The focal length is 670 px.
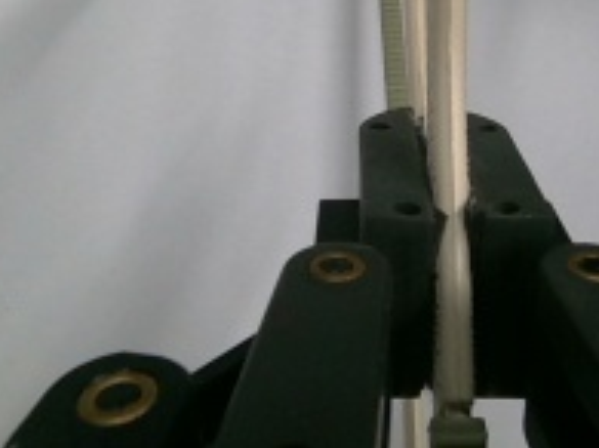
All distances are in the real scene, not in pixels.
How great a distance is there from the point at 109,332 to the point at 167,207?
3.3 cm

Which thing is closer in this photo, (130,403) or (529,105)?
(130,403)

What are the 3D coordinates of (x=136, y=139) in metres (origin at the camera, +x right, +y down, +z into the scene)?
(-0.041, -0.022, 0.175)

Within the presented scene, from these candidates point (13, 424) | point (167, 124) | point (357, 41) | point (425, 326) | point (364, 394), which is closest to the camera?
point (364, 394)

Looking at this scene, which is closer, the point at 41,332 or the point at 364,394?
the point at 364,394

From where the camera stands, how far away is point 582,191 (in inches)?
8.09

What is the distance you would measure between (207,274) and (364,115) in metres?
0.067

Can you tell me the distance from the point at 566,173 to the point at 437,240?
13.8cm

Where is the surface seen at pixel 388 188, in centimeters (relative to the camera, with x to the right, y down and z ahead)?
(1.2, -0.5, 9.1)

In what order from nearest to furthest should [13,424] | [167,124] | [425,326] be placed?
1. [425,326]
2. [13,424]
3. [167,124]

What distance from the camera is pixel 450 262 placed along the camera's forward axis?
0.285ft

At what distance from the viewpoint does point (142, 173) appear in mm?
173

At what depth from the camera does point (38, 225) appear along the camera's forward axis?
0.532 feet

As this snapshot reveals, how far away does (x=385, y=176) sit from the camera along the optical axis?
0.095 m

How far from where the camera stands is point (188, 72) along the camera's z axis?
0.609 ft

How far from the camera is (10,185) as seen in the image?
164mm

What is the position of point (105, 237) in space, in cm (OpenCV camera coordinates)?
(-4.5, 0.3, 16.5)

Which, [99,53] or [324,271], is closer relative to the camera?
[324,271]

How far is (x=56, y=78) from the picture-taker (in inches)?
6.93

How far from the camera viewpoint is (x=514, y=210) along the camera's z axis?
0.086 metres

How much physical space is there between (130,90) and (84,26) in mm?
23

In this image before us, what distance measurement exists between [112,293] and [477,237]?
0.101 meters
